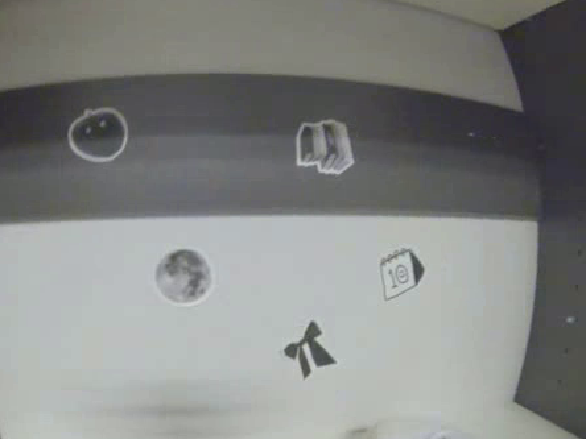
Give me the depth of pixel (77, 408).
0.281 meters
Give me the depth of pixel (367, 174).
0.352 meters
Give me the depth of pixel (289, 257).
0.332 meters
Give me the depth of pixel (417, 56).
0.371 meters
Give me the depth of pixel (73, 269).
0.282 meters
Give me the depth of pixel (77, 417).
0.280 meters
